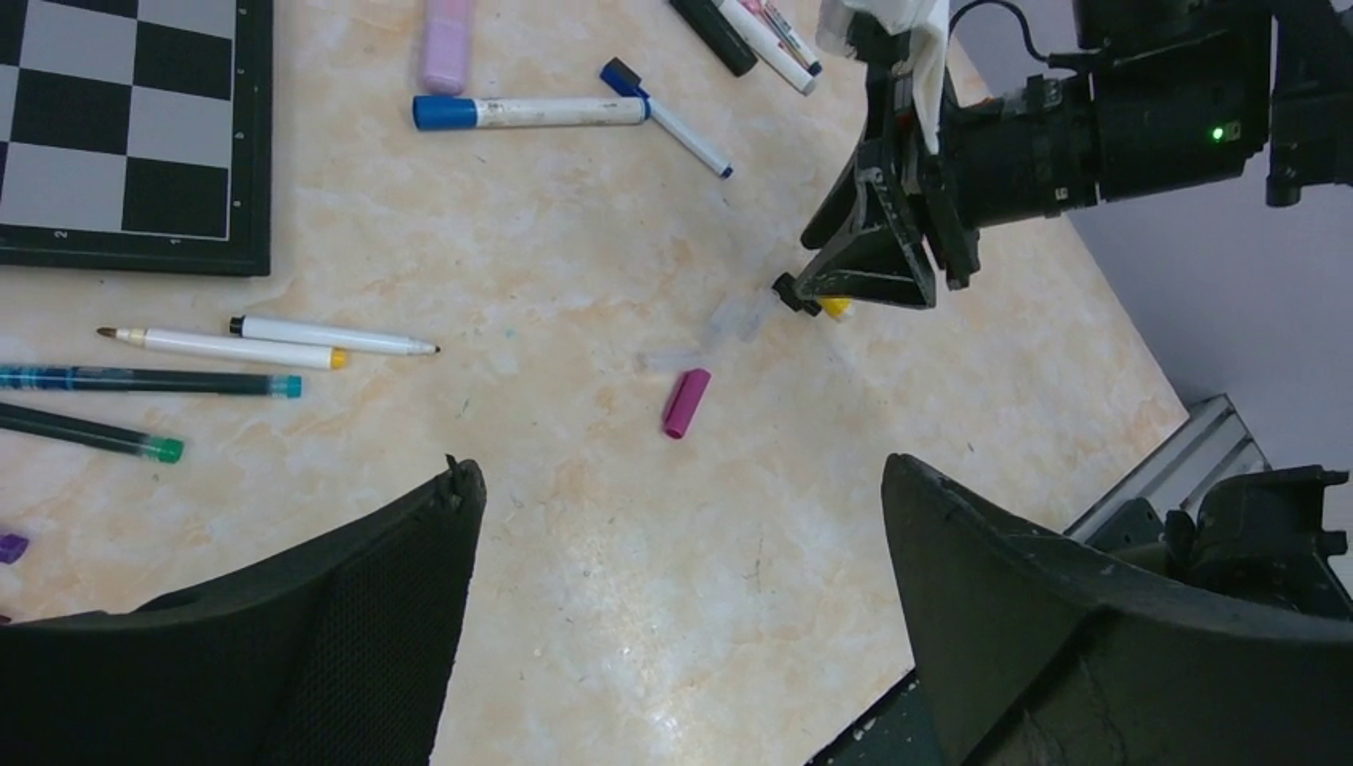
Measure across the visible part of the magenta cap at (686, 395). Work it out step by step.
Actual size: about 4.2 cm
Endpoints: (668, 436), (699, 369)
Size in pixels = sqrt((699 - 668)^2 + (436 - 369)^2) = 74 px
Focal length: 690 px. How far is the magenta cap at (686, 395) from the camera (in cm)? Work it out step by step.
Distance = focal length * actual size / size in pixels = 690 * 4.2 / 74 = 39.2 cm
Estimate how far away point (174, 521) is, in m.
0.262
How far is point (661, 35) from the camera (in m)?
0.482
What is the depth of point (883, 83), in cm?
31.1
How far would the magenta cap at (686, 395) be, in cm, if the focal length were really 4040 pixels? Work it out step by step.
Distance = focal length * actual size / size in pixels = 4040 * 4.2 / 74 = 229.3 cm
